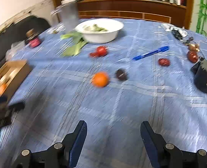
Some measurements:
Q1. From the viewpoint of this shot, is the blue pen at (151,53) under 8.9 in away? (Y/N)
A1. N

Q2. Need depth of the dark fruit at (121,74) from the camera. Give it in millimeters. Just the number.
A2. 235

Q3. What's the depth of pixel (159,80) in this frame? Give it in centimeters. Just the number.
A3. 22.7

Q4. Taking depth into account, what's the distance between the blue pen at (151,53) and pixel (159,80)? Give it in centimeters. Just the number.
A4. 10.2

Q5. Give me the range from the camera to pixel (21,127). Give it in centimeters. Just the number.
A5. 19.9

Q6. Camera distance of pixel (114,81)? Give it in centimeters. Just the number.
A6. 24.7

